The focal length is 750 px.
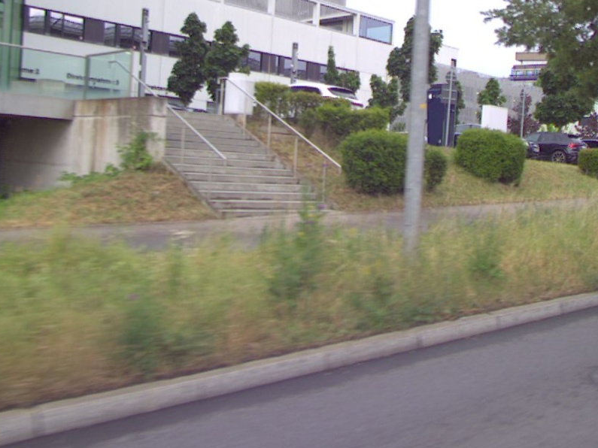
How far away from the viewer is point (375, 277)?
6993mm

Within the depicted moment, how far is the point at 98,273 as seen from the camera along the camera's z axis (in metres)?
6.42

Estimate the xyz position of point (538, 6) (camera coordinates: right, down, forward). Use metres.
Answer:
(3.93, -3.43, 12.02)

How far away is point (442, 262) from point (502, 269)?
35.0 inches

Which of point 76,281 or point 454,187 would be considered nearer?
point 76,281

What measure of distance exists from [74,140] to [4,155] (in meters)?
3.89

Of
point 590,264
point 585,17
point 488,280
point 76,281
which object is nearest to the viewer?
point 76,281

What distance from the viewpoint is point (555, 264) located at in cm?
918

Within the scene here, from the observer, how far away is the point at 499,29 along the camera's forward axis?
13.9m

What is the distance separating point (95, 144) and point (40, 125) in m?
2.84

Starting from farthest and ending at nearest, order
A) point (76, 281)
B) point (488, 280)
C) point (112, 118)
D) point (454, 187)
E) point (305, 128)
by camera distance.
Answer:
point (454, 187)
point (305, 128)
point (112, 118)
point (488, 280)
point (76, 281)

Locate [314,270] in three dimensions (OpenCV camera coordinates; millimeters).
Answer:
(140, 391, 6614)

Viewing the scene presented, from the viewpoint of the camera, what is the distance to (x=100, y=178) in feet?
45.4

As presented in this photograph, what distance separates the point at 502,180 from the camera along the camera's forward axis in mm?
21981

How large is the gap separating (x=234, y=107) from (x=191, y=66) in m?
21.5

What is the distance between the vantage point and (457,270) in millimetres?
8139

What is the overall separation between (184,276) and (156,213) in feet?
22.2

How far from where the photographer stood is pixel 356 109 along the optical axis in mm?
19462

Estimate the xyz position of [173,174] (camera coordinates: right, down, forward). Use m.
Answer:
(-2.41, -0.92, 14.33)

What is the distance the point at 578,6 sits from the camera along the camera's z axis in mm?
11583

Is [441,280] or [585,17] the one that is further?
[585,17]

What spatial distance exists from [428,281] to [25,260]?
3902 mm

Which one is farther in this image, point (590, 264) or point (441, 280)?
point (590, 264)
